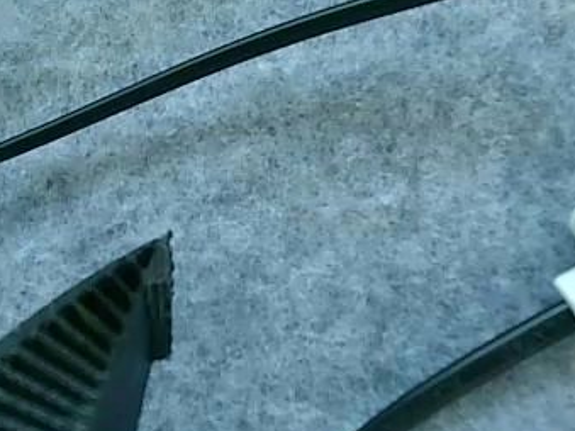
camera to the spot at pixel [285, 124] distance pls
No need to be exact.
14cm
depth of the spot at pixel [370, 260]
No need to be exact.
14cm
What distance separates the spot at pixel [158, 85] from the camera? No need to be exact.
14cm
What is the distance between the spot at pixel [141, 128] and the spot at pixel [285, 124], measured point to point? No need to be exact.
3cm
